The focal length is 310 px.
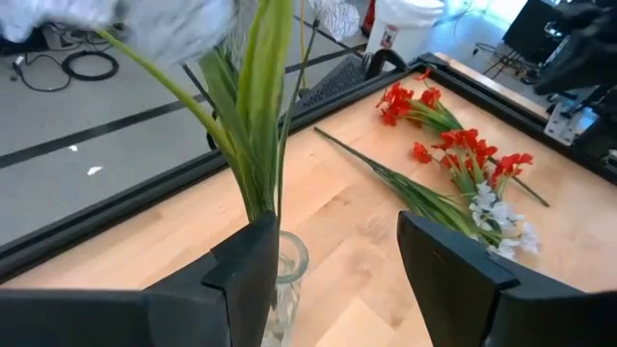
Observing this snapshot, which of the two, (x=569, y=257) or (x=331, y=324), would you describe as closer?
(x=331, y=324)

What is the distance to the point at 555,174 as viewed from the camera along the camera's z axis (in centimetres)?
54.7

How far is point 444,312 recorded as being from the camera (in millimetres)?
77

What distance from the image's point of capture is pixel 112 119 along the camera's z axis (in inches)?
64.51

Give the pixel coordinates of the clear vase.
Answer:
[287, 280]

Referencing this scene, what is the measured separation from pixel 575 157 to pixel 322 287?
0.59 metres

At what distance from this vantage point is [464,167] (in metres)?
0.45

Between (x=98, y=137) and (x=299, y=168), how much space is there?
5.034ft

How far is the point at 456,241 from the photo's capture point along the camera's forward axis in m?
0.08

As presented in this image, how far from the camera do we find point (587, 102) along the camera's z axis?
0.58m

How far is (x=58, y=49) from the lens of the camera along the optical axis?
1945mm

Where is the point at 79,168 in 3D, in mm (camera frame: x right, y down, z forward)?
(-1030, -37, 1378)

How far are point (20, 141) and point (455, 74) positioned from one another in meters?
1.79

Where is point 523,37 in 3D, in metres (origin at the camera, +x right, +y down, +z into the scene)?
(2.402, -1.573, 3.486)

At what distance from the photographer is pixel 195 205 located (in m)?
0.34

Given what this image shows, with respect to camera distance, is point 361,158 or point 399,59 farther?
point 399,59

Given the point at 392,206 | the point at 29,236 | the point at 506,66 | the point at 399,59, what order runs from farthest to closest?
the point at 506,66
the point at 399,59
the point at 392,206
the point at 29,236

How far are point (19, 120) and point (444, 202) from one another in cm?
194.3
